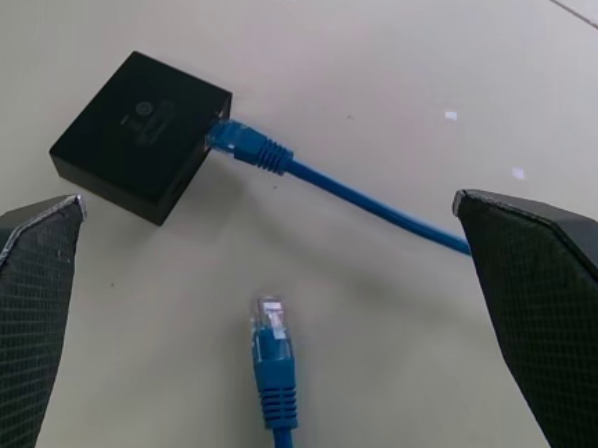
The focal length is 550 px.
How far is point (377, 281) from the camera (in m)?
0.178
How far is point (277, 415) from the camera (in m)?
0.150
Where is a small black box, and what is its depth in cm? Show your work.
Location: (134, 150)
Opposite edges: (90, 103), (199, 165)
Apparent size = √((199 − 90)² + (165 − 103)²) = 125 px
Actual size ≈ 4.4 cm
Distance = focal length × actual size ÷ apparent size = 550 × 4.4 ÷ 125 = 19.4 cm
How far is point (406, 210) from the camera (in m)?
0.193
